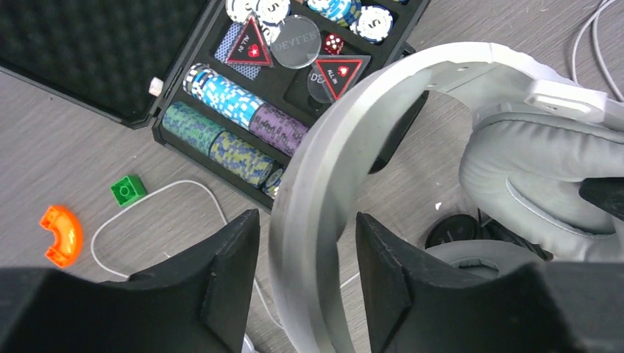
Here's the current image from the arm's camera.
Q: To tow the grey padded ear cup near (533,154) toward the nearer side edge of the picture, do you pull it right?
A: yes
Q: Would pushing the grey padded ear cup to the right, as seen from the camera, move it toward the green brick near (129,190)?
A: no
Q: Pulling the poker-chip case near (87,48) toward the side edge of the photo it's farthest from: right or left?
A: right
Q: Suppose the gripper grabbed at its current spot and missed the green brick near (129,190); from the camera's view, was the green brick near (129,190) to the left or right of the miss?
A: left
